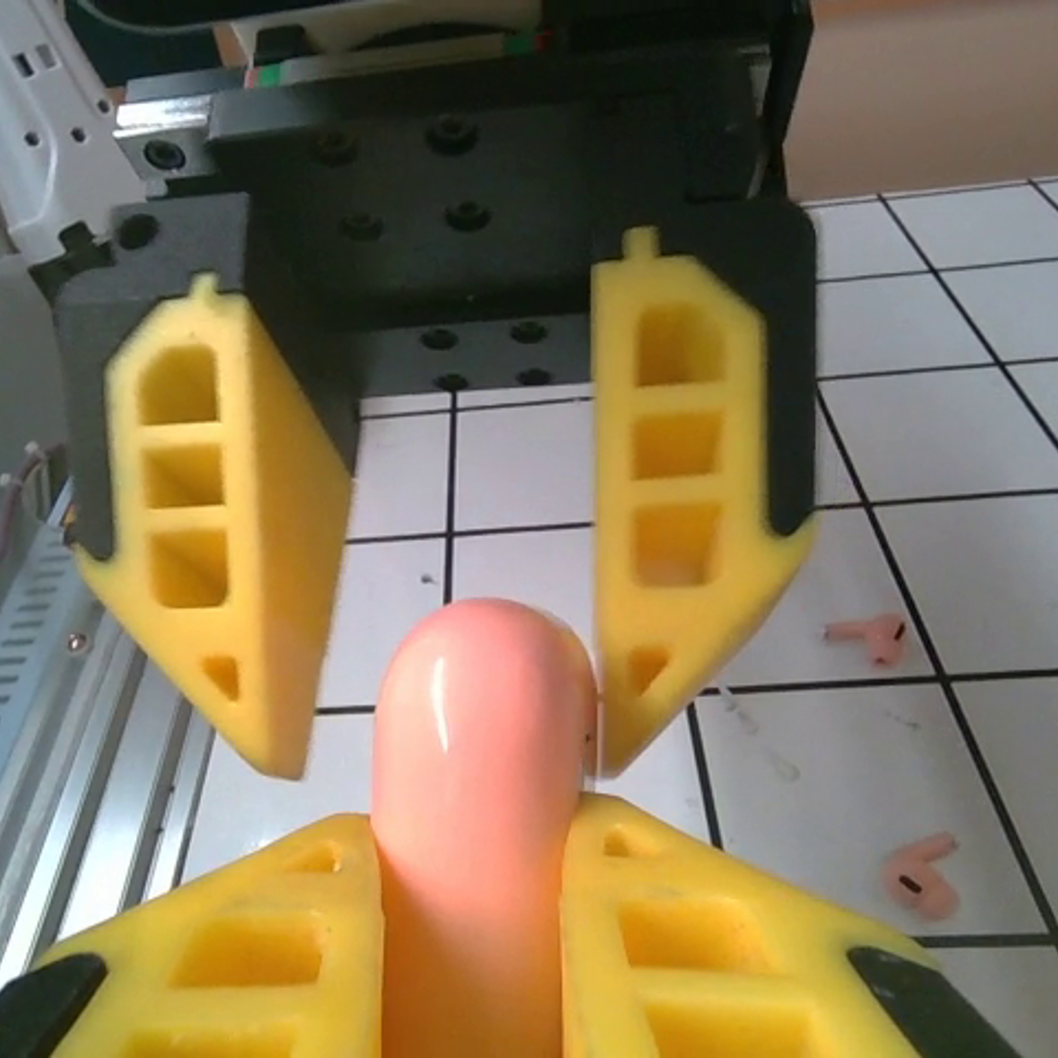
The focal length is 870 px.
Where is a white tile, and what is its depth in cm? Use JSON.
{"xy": [827, 776], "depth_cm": 32.2}
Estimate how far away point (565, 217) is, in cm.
12.8
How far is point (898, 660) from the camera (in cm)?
35.1
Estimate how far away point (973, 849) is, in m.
0.297
